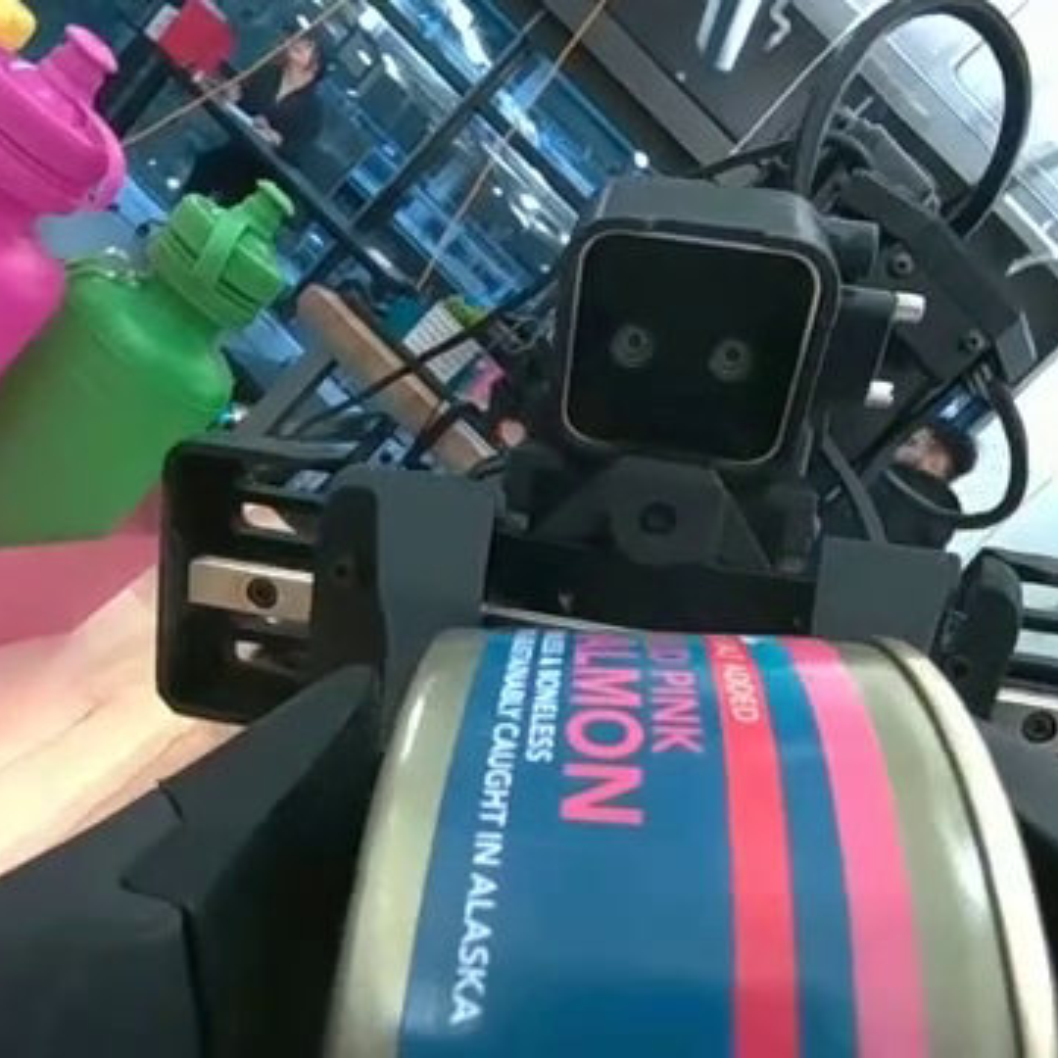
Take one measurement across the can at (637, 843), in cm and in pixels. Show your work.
True size ≈ 4.6 cm
Edges: (365, 843), (1018, 843)
Size in the image = 1018 - 365 = 653 px
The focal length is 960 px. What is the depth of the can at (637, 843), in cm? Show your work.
Depth = focal length · true size / size in the image = 960 · 4.6 / 653 = 6.8 cm
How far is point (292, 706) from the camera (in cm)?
9.1
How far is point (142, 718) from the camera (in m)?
0.41
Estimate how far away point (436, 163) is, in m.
4.27
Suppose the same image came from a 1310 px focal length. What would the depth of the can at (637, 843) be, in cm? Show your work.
Depth = focal length · true size / size in the image = 1310 · 4.6 / 653 = 9.2 cm
